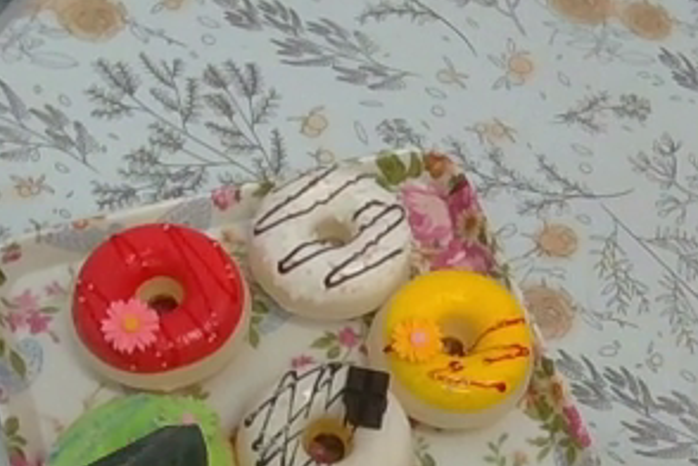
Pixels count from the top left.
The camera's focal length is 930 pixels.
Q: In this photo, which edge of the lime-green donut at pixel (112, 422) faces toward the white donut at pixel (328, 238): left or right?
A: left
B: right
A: B
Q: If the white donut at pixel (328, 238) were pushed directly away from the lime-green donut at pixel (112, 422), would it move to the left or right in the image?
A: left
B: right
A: B
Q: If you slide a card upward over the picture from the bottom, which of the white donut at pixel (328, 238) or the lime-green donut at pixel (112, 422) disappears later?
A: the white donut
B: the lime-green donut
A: A
